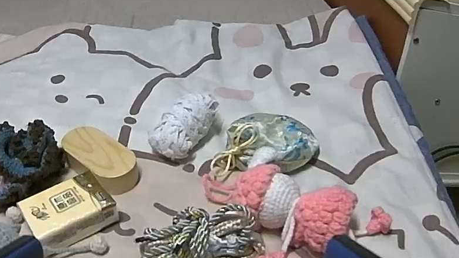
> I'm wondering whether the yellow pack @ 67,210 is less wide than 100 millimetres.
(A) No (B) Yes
B
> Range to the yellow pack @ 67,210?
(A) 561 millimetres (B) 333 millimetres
B
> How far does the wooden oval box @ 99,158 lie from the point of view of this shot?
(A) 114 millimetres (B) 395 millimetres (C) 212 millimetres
B
